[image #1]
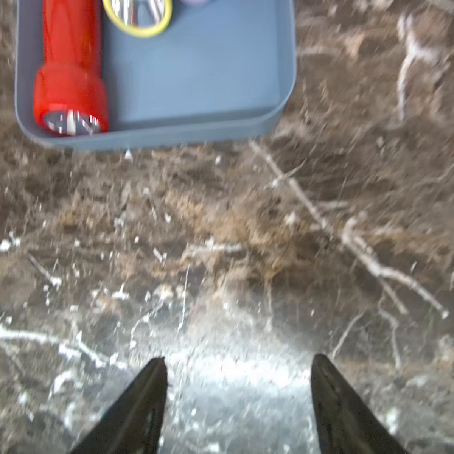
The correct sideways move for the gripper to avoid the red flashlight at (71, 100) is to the right.
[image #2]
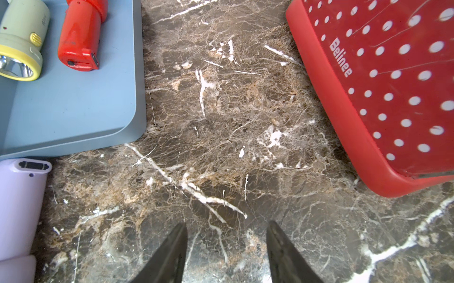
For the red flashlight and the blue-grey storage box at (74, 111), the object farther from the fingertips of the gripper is the red flashlight.
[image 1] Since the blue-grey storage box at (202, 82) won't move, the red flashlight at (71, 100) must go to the right in the image to meet it.
